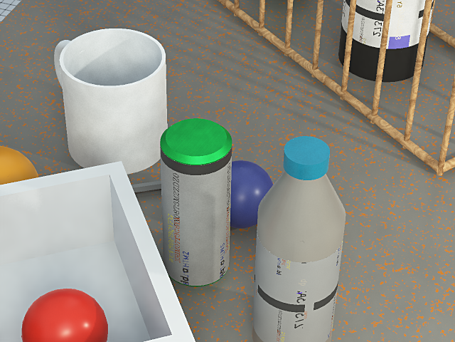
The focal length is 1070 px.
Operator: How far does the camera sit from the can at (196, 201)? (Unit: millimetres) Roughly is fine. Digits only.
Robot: 789
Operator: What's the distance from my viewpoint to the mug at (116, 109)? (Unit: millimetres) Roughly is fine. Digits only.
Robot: 908
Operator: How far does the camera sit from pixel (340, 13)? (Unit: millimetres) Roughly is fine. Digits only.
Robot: 1169
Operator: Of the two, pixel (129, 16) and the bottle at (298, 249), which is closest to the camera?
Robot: bottle at (298, 249)
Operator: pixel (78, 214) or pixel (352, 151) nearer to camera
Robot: pixel (78, 214)
